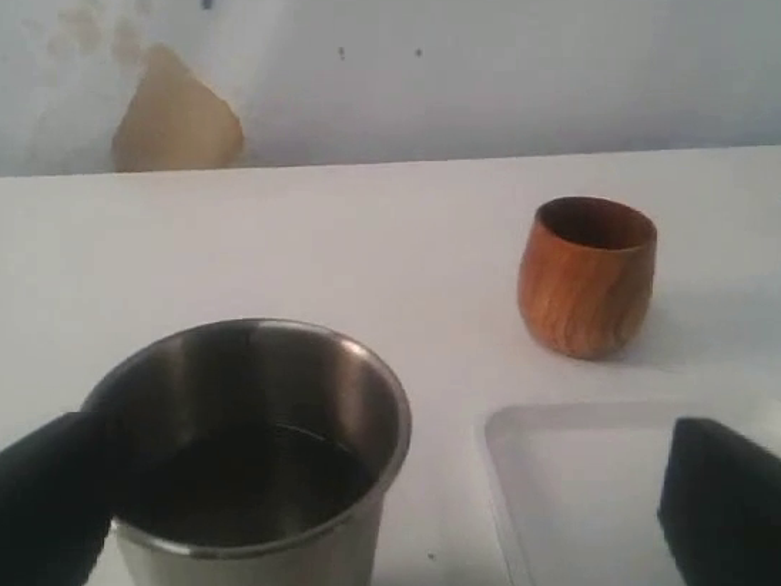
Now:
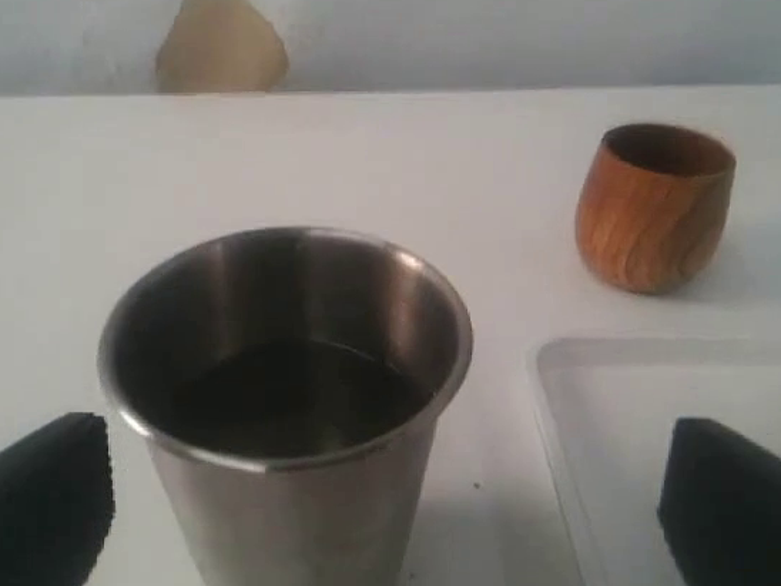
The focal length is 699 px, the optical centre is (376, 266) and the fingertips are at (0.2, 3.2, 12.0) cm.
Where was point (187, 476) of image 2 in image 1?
[152, 566]
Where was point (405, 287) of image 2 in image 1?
[350, 372]
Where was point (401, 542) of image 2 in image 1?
out of view
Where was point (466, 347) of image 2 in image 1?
[405, 430]
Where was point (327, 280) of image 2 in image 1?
[279, 368]
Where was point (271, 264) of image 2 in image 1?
[227, 356]
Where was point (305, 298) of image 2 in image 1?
[261, 386]
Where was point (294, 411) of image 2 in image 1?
[256, 496]
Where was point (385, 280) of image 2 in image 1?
[332, 366]
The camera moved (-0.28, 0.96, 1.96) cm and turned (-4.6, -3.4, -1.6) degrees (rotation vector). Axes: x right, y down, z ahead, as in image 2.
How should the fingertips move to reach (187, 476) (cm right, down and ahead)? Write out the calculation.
Same point in image 1: (152, 566)
Lens distortion: small, but there's too little parallax to triangulate reliably
Depth by eye ≈ 15.4 cm
Right of the camera = (x - centre x) * depth / focal length = (187 - 376) * 15.4 / 699 = -4.2 cm
Down from the camera = (y - centre y) * depth / focal length = (476 - 266) * 15.4 / 699 = 4.6 cm
From the fingertips = (right, down, depth) - fingertips = (-4.2, 4.6, 15.4) - (0.2, 3.2, 12.0) = (-4.4, 1.4, 3.4) cm
Would the fingertips close on that exact spot? no
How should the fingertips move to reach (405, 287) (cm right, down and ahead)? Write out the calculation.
Same point in image 1: (350, 372)
Lens distortion: small
Without the rotation = (350, 372) rotated by (4.6, 3.4, 1.6) degrees = (389, 315)
Disparity in y = 315 - 287 = 28 px
Pixels from centre = 315 - 266 = 49 px
Depth = (focal length * move down - pixels from centre * move ahead) / disparity = (699 * 0.96 - 49 * 1.96) / 28 = (671.04 - 96.04) / 28 = 575 / 28 = 20.5 cm
Right of the camera = (x - centre x) * depth / focal length = (405 - 376) * 20.5 / 699 = 0.9 cm
Down from the camera = (y - centre y) * depth / focal length = (287 - 266) * 20.5 / 699 = 0.6 cm
From the fingertips = (right, down, depth) - fingertips = (0.9, 0.6, 20.5) - (0.2, 3.2, 12.0) = (0.7, -2.6, 8.5) cm
Would the fingertips close on that exact spot? no
